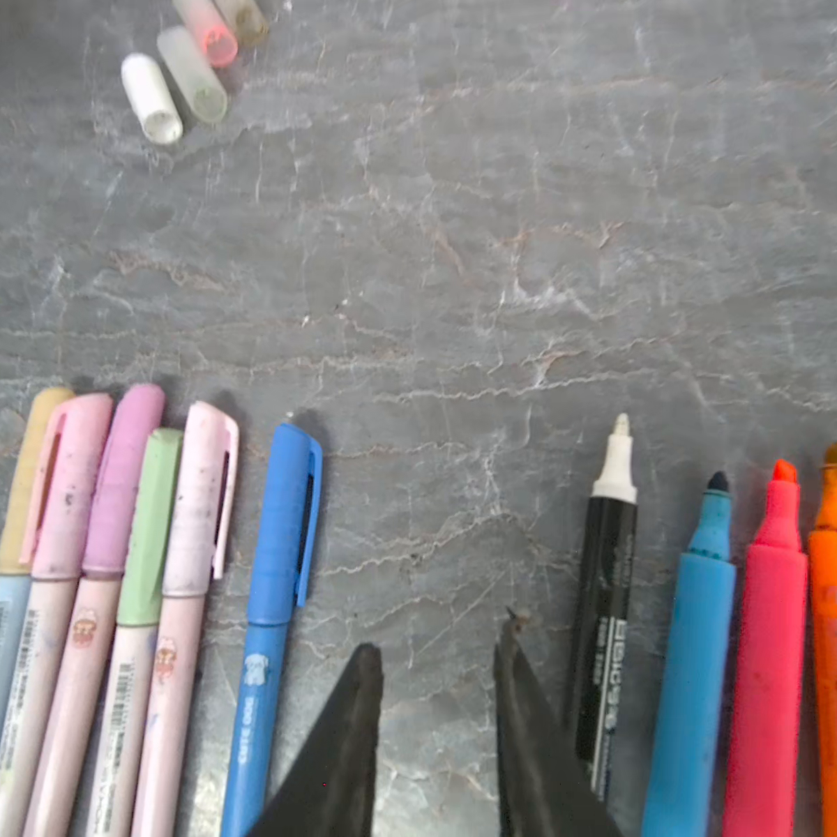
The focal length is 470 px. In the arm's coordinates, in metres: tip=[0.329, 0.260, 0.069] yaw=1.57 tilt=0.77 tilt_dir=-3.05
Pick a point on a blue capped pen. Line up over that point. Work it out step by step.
Blue capped pen: at (282, 521)
Where the gripper would land: (446, 636)
Offset right in the image ~ -0.052 m
Offset up in the image ~ 0.032 m
Image right, in the arm's axes = (cos(yaw), sin(yaw)) = (cos(1.57), sin(1.57)) = (0.001, 1.000)
Image up, in the arm's axes = (-sin(yaw), cos(yaw)) = (-1.000, 0.001)
Move = offset right * image right + offset up * image up = -0.052 * (0.001, 1.000) + 0.032 * (-1.000, 0.001) = (-0.032, -0.052) m
Goal = tip + move = (0.329, 0.260) + (-0.032, -0.052) = (0.297, 0.208) m
Length of the move = sqrt((-0.032)**2 + (-0.052)**2) = 0.061 m
Lined up already (within 0.02 m)? 0.061 >= 0.02, so no
